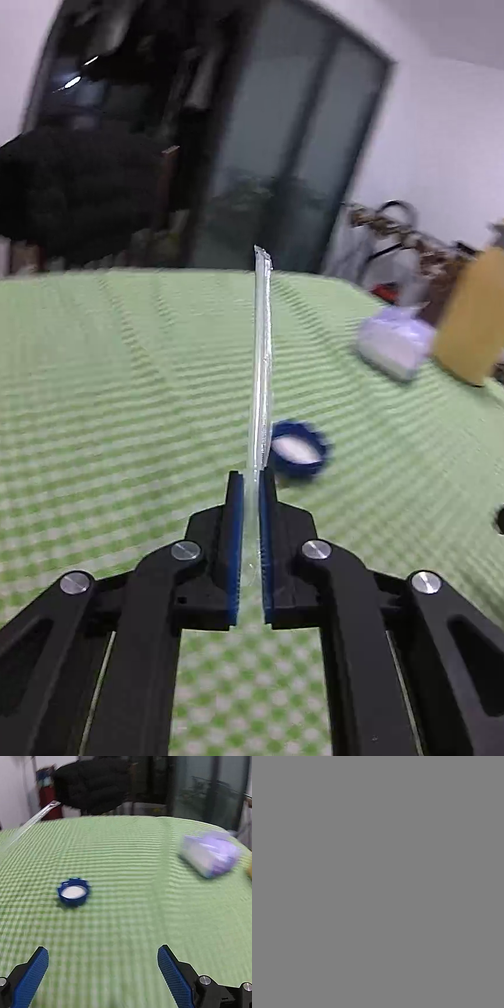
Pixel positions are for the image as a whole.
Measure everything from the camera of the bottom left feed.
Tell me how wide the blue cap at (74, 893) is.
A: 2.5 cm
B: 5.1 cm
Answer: B
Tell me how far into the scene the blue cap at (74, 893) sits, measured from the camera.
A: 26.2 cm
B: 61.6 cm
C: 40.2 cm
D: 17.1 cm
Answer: A
